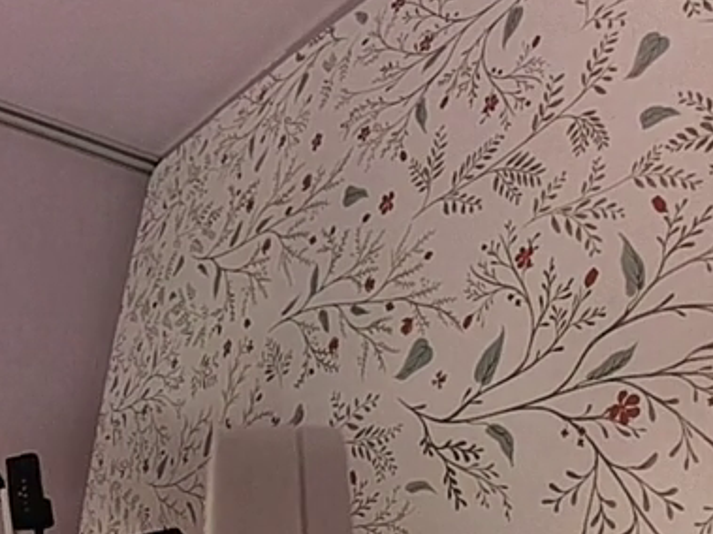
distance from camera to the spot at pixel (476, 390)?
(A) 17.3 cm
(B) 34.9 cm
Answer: B
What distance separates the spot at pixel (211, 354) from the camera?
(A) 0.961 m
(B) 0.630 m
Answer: B
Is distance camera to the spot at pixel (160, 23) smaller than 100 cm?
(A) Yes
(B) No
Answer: A
